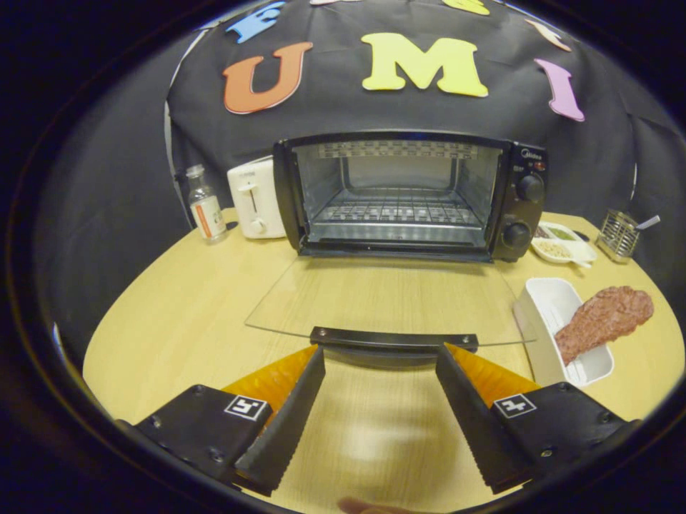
farther from lens, the toaster oven at pixel (411, 196) or the white tray at pixel (554, 314): The toaster oven
pixel (309, 330) depth from viewpoint: 0.23 m
line length the toaster oven at pixel (411, 196) to pixel (305, 190): 0.21 m
depth at pixel (259, 402): 0.07 m
